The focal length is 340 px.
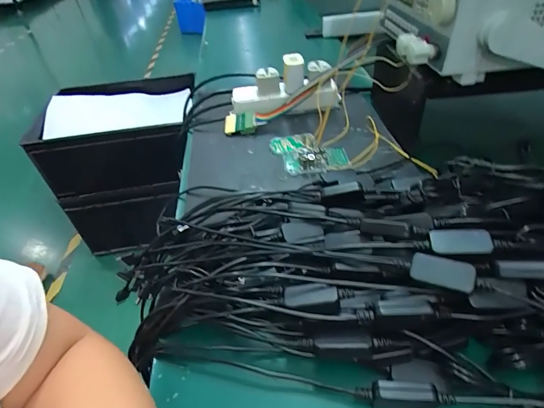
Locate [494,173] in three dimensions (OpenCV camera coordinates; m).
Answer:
(0.197, -0.027, 0.305)

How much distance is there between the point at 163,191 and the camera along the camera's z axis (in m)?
1.131

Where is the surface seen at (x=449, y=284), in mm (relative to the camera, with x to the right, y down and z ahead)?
(124, 56, 240)

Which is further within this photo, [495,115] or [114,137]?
[114,137]

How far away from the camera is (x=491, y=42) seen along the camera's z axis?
13.52 inches

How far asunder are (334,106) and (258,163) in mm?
191

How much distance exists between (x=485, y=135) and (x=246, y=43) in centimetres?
97.4

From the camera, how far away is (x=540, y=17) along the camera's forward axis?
34.7 centimetres

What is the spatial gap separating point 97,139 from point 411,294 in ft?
3.525

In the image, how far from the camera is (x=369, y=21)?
2.855 feet

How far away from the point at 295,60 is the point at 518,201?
1.149 ft

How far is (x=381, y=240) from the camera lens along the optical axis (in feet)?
0.934

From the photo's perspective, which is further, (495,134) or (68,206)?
(68,206)

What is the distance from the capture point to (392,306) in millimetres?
249

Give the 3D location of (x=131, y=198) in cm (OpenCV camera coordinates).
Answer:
(-47.1, -1.8, 115.2)

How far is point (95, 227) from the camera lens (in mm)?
1207

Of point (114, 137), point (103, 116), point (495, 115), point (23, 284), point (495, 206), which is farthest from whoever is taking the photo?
point (103, 116)

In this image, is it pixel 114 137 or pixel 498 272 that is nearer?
pixel 498 272

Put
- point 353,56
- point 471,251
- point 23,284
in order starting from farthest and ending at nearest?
point 353,56 → point 471,251 → point 23,284

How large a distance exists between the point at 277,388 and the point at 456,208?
21.6cm

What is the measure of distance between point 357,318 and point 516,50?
331mm

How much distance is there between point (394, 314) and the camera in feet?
0.804

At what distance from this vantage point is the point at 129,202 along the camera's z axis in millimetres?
1161
